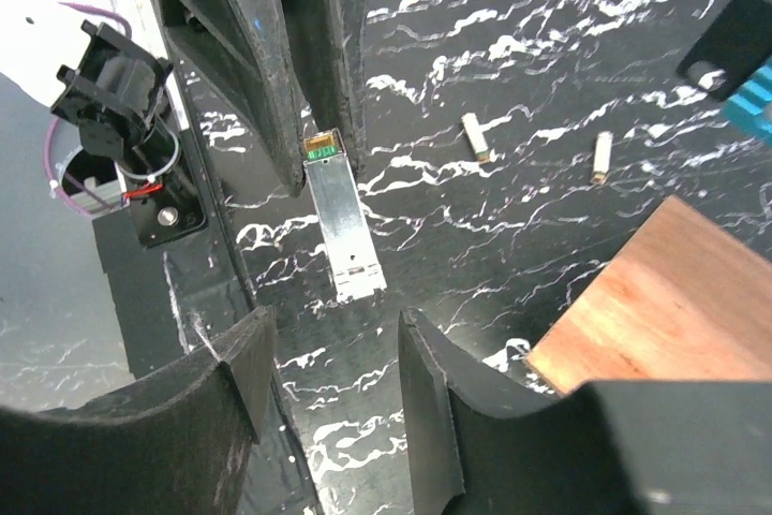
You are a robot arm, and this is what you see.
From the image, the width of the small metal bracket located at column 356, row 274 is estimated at 13 millimeters.
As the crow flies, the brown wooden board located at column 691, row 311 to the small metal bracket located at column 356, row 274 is 398 millimeters.
